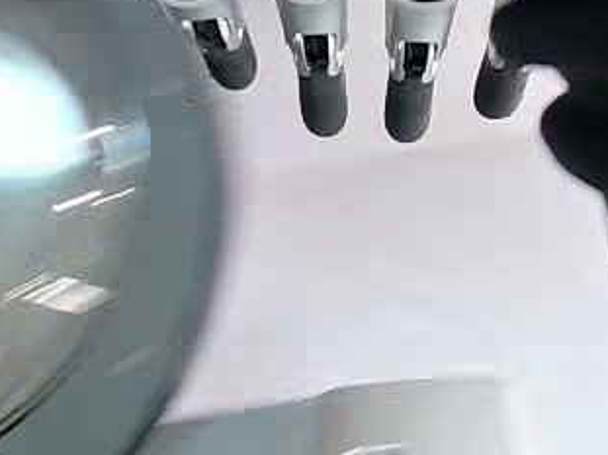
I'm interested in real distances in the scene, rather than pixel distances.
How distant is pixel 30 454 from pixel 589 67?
1.316ft

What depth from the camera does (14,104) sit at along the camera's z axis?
0.40 metres

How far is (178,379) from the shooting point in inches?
14.83

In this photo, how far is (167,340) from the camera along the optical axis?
1.234 ft

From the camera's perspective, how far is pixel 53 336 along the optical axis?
38.9 centimetres

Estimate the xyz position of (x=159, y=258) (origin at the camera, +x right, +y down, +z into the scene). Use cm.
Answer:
(-8.5, 1.9, 38.3)

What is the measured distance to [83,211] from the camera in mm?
393

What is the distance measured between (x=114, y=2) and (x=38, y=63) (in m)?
0.06

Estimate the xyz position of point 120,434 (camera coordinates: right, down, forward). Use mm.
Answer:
(-105, 121, 375)

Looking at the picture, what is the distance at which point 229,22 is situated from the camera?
147mm

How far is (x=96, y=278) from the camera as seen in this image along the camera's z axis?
0.39m

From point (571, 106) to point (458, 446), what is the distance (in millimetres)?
343

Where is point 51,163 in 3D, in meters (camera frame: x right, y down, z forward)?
(-0.151, -0.039, 0.398)

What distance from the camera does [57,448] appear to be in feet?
1.25

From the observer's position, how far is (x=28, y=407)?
15.24 inches
